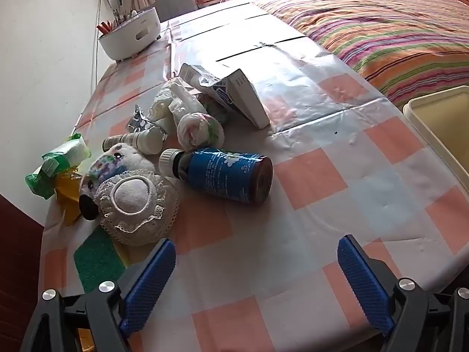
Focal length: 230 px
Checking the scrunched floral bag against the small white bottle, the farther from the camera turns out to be the small white bottle.
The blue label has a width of 0.039 metres.
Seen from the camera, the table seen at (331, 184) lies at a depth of 0.209 metres.
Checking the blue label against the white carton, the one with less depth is the blue label.
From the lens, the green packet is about 0.210 metres away.
